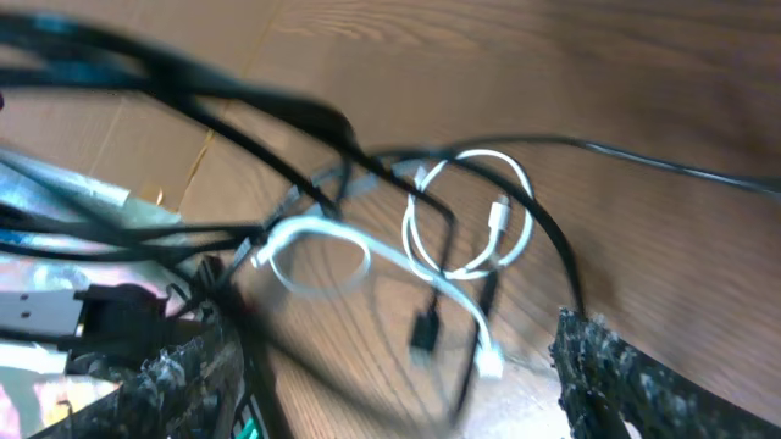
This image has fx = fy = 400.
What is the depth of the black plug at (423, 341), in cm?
28.6
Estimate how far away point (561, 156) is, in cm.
25.2
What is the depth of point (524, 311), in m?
0.237
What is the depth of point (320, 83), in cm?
56.0
